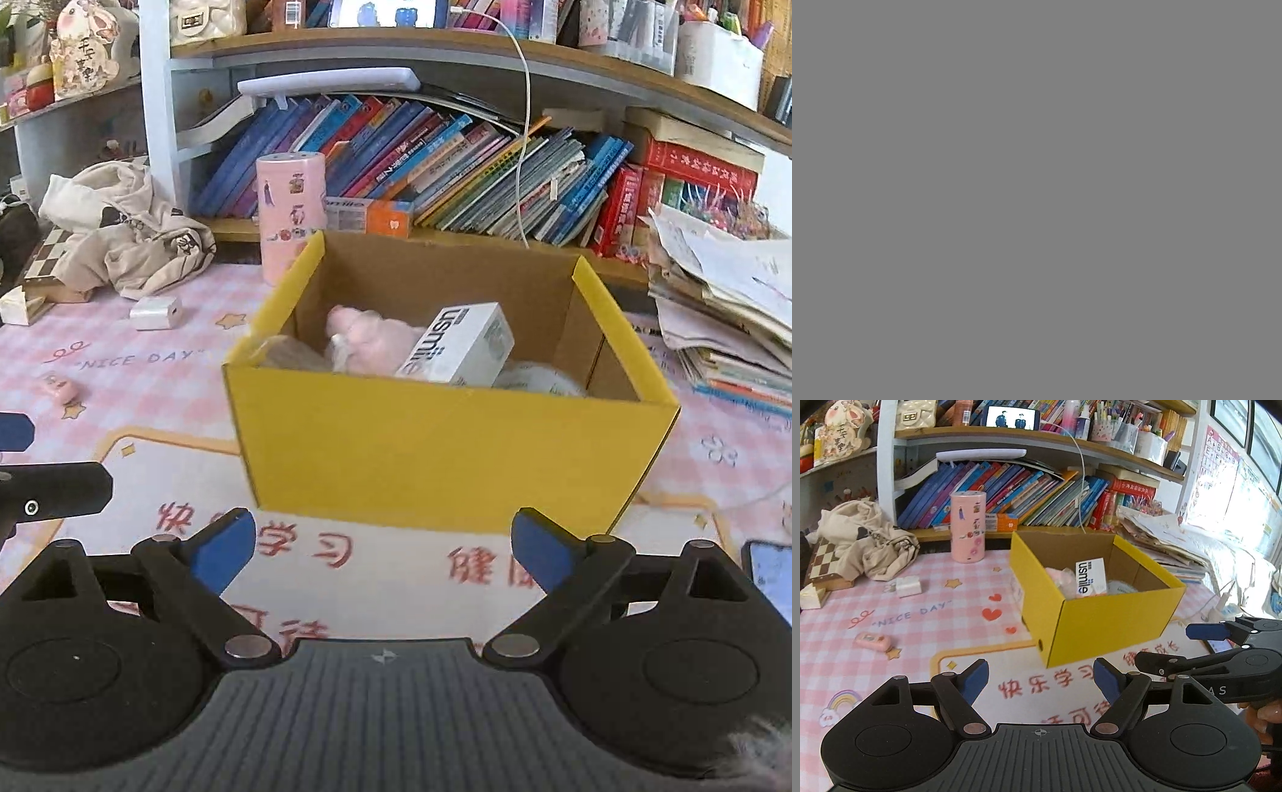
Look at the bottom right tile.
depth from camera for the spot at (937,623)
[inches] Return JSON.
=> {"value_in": 13.6}
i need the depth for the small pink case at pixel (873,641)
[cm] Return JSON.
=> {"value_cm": 26.5}
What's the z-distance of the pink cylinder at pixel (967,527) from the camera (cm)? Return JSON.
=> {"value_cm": 45.8}
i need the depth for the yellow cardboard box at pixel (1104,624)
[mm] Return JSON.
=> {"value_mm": 289}
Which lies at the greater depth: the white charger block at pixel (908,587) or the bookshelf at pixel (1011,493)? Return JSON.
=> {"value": "bookshelf"}
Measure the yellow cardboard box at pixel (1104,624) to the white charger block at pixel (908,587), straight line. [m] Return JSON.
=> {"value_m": 0.351}
